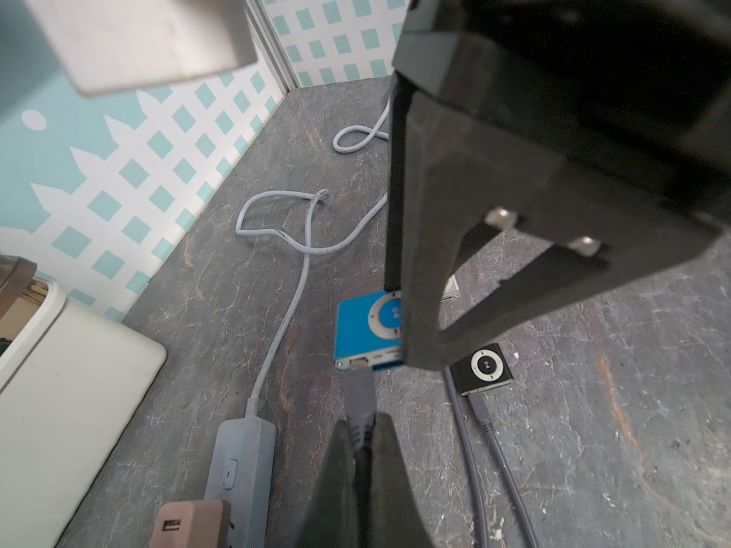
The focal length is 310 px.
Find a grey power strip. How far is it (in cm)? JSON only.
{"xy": [241, 465], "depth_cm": 24.1}
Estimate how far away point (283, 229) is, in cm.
41.7
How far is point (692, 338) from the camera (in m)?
0.214
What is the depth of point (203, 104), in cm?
53.7
